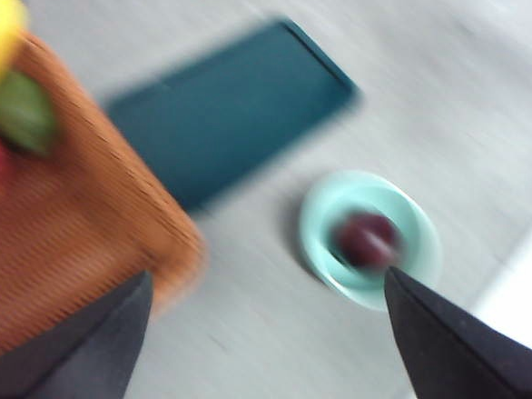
### gripper to the banana: go left or go right?
Going by the photo, left.

### How far are the gripper fingertips from the green fruit?
That's about 31.7 cm.

### Which vertical way does the arm shift, in its camera's picture, to aim straight at the banana?
Nudge it up.

### Please say if the brown wicker basket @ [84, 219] is on the left or right of the tool.
I'm going with left.

### How far is the dark maroon plum from the end of the gripper fingers?
approx 26.7 cm

### Approach-axis distance from fingertips to the brown wicker basket, please.
Close to 23.0 cm.

